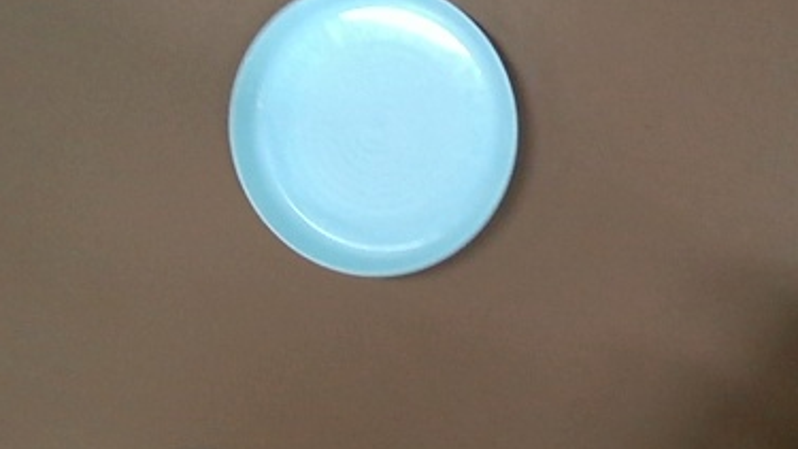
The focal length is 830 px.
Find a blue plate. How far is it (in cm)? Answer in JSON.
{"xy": [375, 128], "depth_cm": 52.7}
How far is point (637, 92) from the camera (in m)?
0.51
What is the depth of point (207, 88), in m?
0.55
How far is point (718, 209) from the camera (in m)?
0.51
